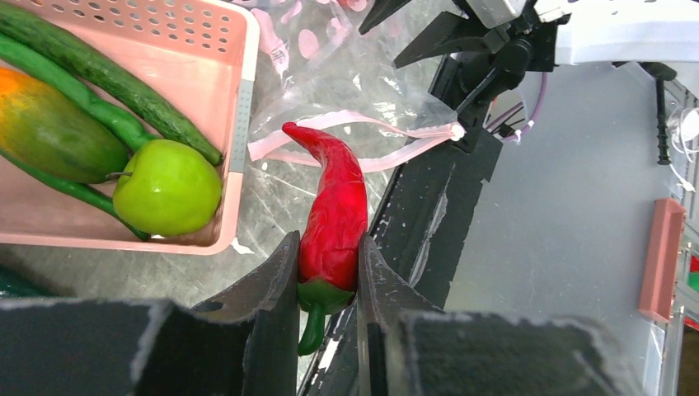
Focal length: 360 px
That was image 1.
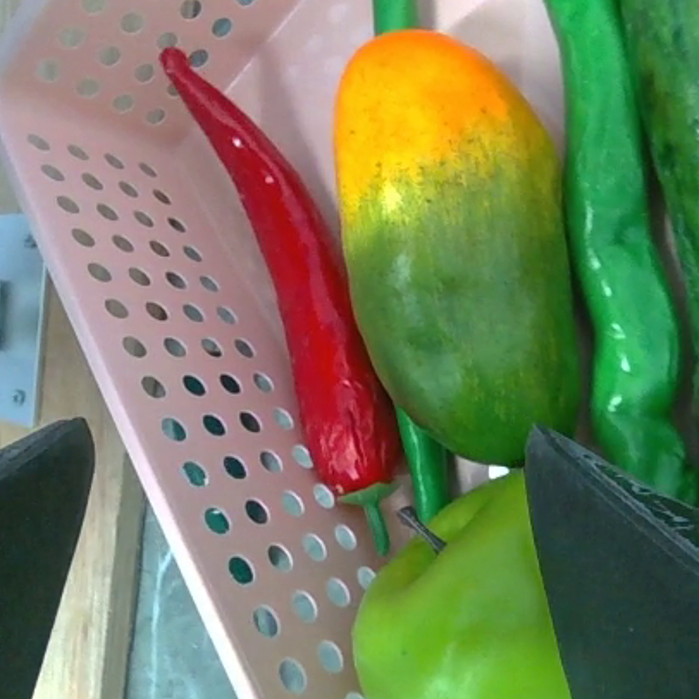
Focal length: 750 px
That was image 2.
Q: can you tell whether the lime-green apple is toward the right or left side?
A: Right.
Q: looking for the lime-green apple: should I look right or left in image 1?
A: Left.
